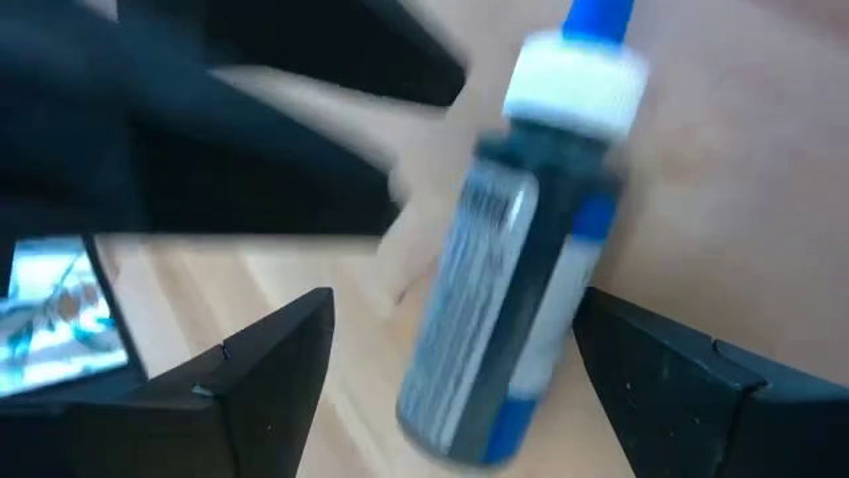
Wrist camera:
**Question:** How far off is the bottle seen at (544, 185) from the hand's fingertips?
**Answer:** The gap is 4.0 cm.

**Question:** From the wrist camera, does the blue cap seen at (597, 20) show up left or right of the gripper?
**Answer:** right

